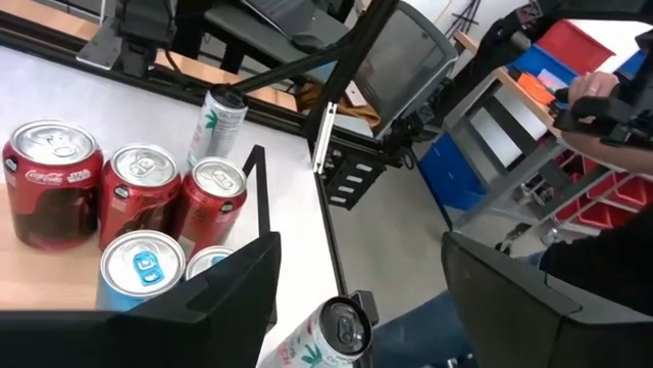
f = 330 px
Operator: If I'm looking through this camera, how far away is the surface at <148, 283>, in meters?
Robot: about 0.219 m
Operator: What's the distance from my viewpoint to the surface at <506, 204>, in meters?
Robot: about 2.177 m
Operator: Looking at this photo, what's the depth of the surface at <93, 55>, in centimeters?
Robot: about 57.7 cm
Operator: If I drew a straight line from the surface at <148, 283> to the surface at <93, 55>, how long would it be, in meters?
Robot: about 0.552 m
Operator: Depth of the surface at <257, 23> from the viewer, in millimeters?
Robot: about 943 mm
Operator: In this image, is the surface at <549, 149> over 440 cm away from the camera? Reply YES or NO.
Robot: NO
